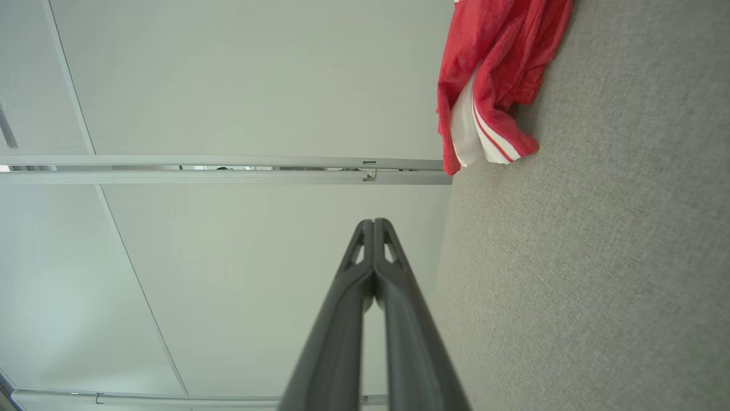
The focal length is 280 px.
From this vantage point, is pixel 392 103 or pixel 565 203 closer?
pixel 565 203

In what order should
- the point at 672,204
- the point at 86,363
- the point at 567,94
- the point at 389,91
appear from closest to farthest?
the point at 672,204 → the point at 567,94 → the point at 389,91 → the point at 86,363

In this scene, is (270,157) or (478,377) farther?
(270,157)

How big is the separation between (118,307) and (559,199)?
1.269 m

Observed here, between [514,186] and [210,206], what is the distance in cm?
79.1

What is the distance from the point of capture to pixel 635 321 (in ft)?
0.444

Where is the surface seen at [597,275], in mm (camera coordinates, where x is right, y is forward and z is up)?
(130, 155, -41)

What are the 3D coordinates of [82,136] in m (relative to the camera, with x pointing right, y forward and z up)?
(-0.738, 0.696, 0.171)

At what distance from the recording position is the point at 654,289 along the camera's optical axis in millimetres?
127

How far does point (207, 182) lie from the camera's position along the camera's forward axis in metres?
0.757

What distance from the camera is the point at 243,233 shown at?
823 millimetres

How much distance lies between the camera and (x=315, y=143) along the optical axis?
0.734 metres

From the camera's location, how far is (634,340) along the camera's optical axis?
13.6cm

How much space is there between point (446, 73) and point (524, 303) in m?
0.190

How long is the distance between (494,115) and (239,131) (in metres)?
0.659

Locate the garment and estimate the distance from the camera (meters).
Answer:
[495,79], 0.218 meters

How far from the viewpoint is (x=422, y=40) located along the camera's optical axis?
0.652m

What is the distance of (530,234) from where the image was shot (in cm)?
20.9
